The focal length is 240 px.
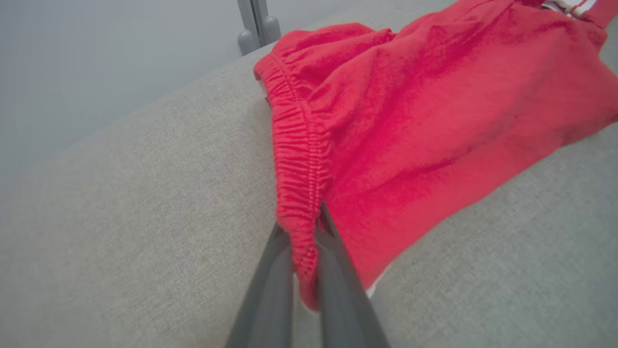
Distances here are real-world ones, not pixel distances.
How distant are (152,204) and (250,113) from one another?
0.110 metres

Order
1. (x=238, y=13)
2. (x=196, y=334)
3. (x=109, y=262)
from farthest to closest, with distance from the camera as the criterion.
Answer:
(x=238, y=13) > (x=109, y=262) > (x=196, y=334)

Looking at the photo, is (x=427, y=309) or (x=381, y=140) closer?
(x=427, y=309)

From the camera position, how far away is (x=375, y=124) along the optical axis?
160mm

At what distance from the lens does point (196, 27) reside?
0.454 m

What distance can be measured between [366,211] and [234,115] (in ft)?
0.488

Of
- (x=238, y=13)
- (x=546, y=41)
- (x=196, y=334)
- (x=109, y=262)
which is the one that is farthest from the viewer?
(x=238, y=13)

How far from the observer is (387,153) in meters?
0.160

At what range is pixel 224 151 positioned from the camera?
7.63 inches

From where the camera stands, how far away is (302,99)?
14.3 centimetres

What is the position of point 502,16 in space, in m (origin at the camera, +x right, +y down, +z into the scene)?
(0.164, -0.145, 0.191)

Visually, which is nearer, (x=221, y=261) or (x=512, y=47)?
(x=221, y=261)

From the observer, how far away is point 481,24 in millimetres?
185

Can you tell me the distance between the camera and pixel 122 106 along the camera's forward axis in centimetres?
46.3

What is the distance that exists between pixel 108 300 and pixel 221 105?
0.579 ft

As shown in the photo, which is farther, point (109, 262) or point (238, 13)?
point (238, 13)

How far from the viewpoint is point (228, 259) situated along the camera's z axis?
5.92 inches

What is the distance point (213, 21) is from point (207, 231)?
1.617ft

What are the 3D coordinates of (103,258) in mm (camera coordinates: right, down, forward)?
(-138, 48, 153)

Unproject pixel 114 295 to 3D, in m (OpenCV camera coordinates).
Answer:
(-0.121, 0.067, 0.141)

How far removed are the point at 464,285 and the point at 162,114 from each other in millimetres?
288

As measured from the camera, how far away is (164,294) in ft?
0.463

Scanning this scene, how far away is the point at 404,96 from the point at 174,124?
201 mm
